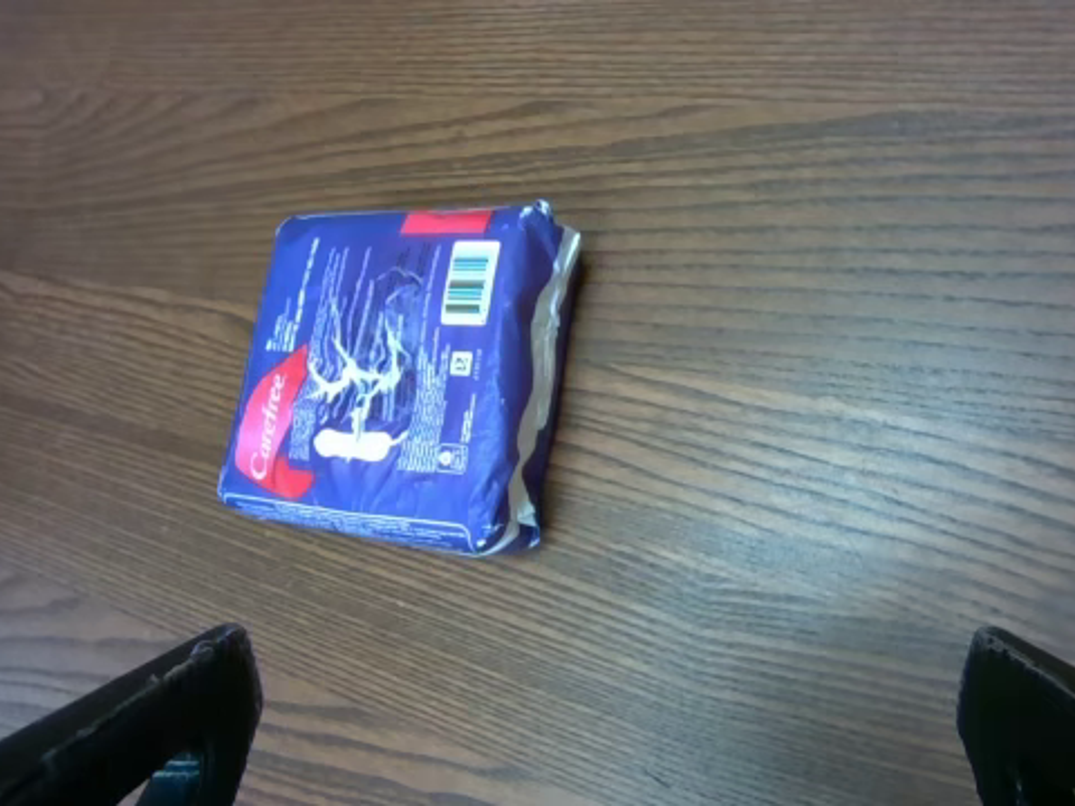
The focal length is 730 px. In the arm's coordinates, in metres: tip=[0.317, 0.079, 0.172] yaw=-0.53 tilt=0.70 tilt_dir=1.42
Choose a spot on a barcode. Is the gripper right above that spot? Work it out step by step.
Barcode: pixel (473, 283)
Spot straight below the gripper: (754, 598)
Offset right in the image: about -0.091 m
Offset up in the image: about 0.111 m
Image right, in the arm's axes = (cos(yaw), sin(yaw)) = (cos(-0.53), sin(-0.53)) = (0.863, -0.506)
Image up, in the arm's axes = (-sin(yaw), cos(yaw)) = (0.506, 0.863)
Move = offset right * image right + offset up * image up = -0.091 * (0.863, -0.506) + 0.111 * (0.506, 0.863) = (-0.022, 0.142) m
Target = tip + move = (0.317, 0.079) + (-0.022, 0.142) = (0.295, 0.221) m
Length of the move = sqrt((-0.022)^2 + 0.142^2) = 0.144 m
Lined up (within 0.02 m)? 0.144 >= 0.02, so no
